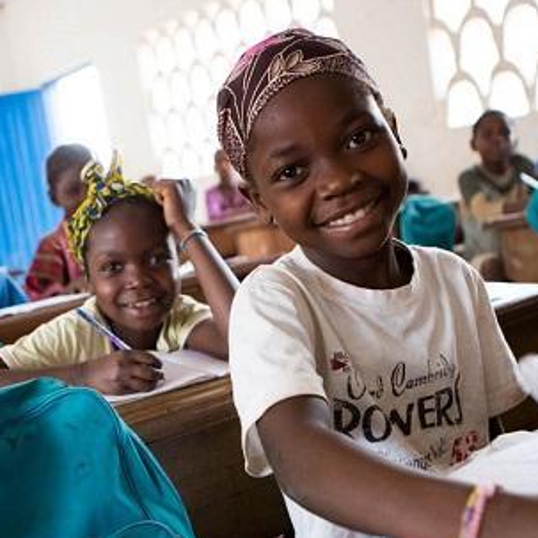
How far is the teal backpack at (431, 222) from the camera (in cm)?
352.7
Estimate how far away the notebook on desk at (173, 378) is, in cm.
140.2
